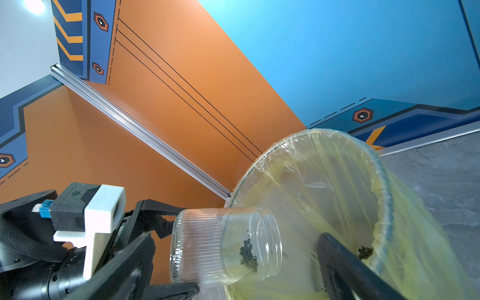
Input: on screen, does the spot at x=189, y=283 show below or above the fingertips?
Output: below
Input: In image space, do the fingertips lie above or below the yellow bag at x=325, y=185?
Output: below
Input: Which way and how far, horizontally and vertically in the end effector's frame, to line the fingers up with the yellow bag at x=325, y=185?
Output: 16.9 cm right / 11.5 cm down
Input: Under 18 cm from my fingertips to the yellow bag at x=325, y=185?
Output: no
